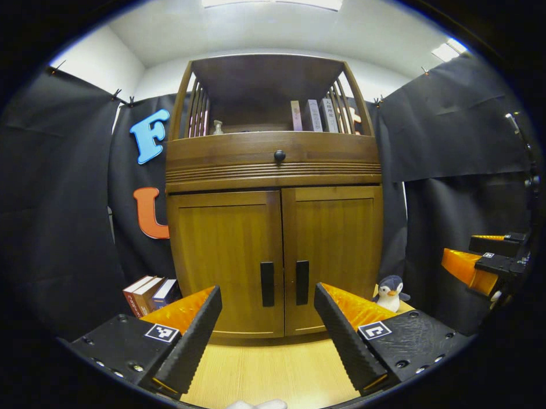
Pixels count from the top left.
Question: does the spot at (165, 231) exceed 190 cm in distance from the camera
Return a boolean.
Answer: false

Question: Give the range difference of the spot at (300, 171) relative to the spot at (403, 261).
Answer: around -55 cm

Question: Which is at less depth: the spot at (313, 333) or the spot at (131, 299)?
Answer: the spot at (131, 299)

